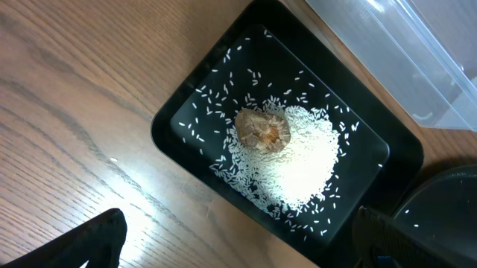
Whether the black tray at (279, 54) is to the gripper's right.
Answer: yes
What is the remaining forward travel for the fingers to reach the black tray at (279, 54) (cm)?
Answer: 22.4 centimeters ahead.
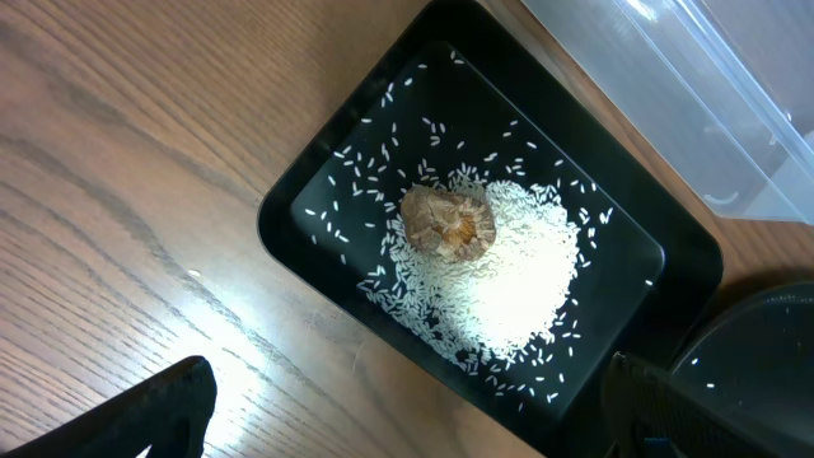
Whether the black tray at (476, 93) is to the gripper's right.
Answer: yes
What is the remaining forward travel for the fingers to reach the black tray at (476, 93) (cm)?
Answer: 22.4 centimeters ahead.
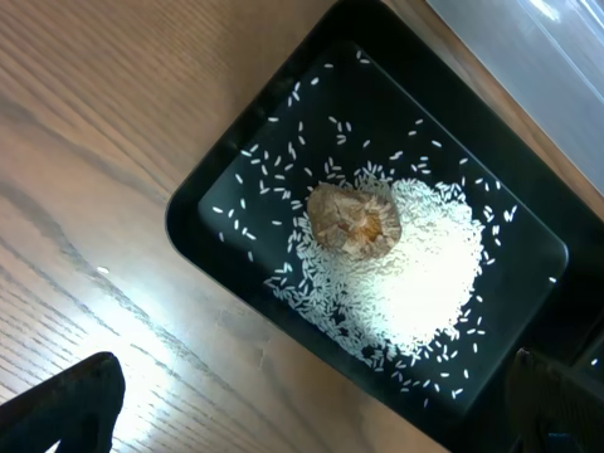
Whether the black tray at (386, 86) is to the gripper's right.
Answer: yes
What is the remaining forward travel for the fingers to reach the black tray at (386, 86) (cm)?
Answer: 22.7 centimeters ahead.
